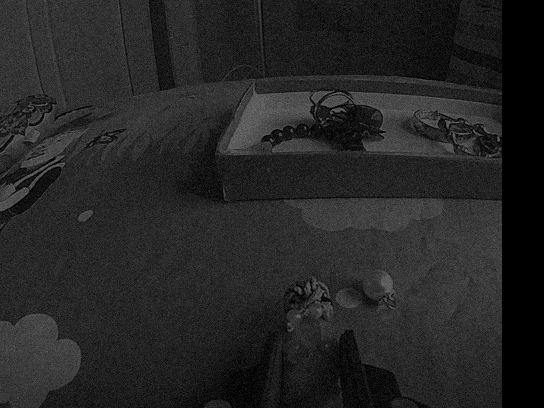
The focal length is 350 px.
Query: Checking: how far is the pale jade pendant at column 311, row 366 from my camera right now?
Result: 105 millimetres
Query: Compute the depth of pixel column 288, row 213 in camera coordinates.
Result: 207 millimetres
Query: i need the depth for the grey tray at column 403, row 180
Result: 198 millimetres
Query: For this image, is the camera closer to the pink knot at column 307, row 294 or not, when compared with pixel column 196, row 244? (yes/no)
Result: yes
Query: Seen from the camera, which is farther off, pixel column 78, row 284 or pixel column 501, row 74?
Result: pixel column 501, row 74
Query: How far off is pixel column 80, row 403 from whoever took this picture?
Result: 121 millimetres
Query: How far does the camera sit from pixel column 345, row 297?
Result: 150 millimetres
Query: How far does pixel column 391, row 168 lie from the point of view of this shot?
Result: 193 millimetres
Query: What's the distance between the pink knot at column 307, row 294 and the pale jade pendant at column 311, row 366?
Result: 29 millimetres
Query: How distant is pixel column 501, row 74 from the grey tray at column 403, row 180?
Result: 572 millimetres
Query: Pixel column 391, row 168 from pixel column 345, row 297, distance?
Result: 87 millimetres
